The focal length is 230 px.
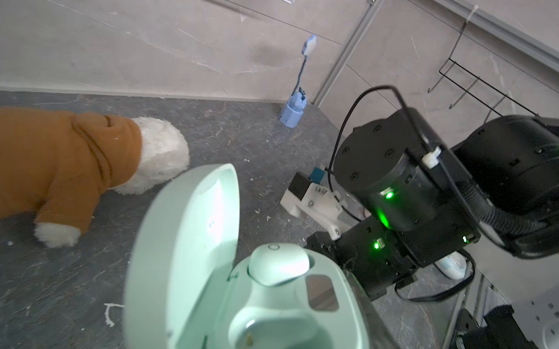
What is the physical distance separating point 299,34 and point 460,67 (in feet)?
1.551

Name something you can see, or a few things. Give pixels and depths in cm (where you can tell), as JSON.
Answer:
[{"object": "seated earbud", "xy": [278, 263], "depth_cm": 7.9}, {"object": "lid", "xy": [180, 264]}, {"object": "mint charging case", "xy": [274, 304], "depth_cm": 6.9}]

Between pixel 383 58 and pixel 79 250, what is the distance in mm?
890

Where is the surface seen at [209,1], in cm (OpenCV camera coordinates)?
(-15.0, -34.7, 47.9)

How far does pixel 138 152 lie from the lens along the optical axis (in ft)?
1.042

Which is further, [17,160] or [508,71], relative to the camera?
[508,71]

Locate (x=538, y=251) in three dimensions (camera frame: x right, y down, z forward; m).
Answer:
(0.158, 0.044, 0.138)

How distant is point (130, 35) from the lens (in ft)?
1.478

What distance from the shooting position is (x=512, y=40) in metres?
0.515

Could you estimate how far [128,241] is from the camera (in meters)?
0.333

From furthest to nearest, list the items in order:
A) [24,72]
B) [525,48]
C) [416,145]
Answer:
[525,48]
[24,72]
[416,145]

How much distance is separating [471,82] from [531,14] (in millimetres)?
170

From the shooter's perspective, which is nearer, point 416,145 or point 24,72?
point 416,145

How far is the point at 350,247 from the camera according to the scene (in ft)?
0.713

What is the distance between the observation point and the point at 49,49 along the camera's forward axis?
0.403 metres

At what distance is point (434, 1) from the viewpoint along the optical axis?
626 millimetres

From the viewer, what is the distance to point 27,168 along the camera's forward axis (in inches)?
10.19

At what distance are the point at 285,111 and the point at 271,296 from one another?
2.157ft
